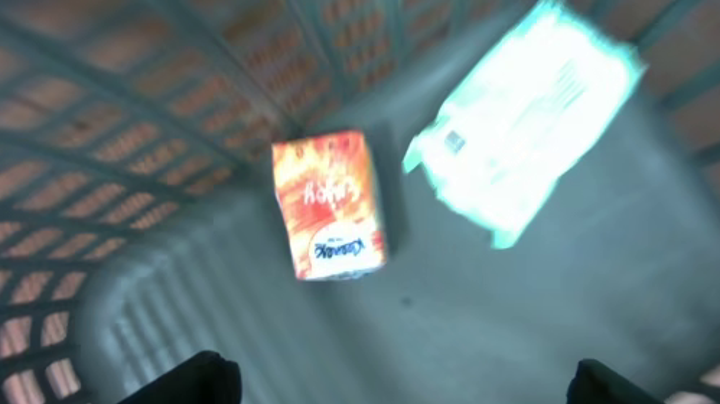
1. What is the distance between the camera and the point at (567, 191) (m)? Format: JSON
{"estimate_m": 0.262}
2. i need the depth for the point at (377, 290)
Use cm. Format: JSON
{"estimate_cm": 27.3}
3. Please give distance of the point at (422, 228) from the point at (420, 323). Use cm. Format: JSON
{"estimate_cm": 5.5}
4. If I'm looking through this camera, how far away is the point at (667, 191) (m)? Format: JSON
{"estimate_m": 0.253}
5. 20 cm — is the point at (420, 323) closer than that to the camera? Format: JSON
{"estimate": false}
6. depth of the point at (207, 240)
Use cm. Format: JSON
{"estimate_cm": 28.8}
